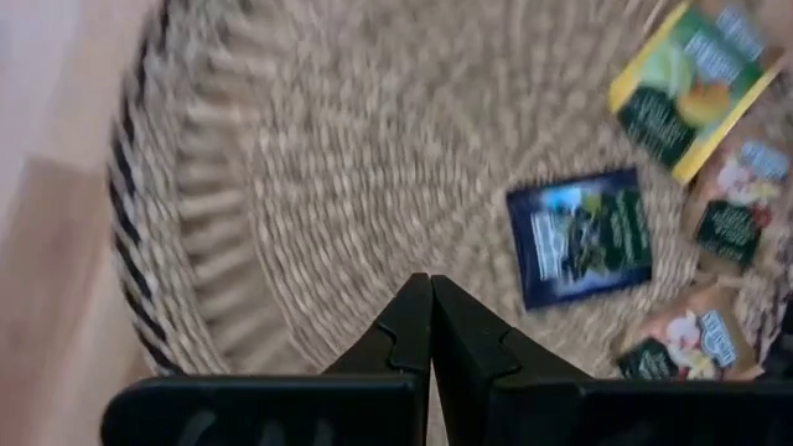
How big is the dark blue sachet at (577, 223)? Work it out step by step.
Actual size ≈ 6.5 cm
Edges: (568, 179), (592, 295)
Apparent size = √((592 - 568)² + (295 - 179)²) = 118 px
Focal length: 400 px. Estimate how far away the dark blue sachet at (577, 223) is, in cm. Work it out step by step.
Depth = focal length · actual size / apparent size = 400 · 6.5 / 118 = 22.0 cm
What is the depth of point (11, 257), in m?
0.182
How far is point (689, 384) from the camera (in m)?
0.036
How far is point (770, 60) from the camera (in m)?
0.234
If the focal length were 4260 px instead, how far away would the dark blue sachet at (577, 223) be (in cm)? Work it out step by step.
Depth = focal length · actual size / apparent size = 4260 · 6.5 / 118 = 234.7 cm
